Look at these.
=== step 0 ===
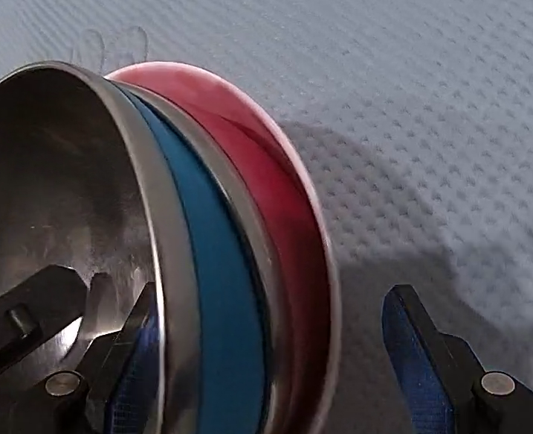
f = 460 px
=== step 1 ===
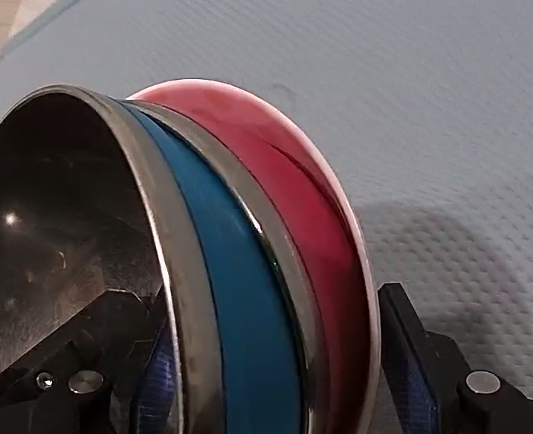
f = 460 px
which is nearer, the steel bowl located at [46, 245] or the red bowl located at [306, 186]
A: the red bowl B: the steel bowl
A

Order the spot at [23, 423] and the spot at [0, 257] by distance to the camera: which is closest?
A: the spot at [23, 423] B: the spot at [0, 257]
A

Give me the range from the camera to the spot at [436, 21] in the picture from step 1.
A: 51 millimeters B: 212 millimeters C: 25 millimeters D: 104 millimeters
B

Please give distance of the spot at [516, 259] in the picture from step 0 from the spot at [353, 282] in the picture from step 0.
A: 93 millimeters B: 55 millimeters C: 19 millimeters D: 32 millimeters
B

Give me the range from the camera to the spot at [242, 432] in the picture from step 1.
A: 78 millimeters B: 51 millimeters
A

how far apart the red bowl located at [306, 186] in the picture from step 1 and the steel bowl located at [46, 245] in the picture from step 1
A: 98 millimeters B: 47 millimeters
A

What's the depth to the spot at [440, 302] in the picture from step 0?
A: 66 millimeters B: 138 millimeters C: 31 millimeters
B

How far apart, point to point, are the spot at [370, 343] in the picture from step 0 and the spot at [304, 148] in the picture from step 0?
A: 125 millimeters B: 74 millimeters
B

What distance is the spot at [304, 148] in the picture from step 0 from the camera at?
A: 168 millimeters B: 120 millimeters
A

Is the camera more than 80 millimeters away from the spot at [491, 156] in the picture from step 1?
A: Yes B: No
A

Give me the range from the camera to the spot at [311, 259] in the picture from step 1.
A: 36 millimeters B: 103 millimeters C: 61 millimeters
B

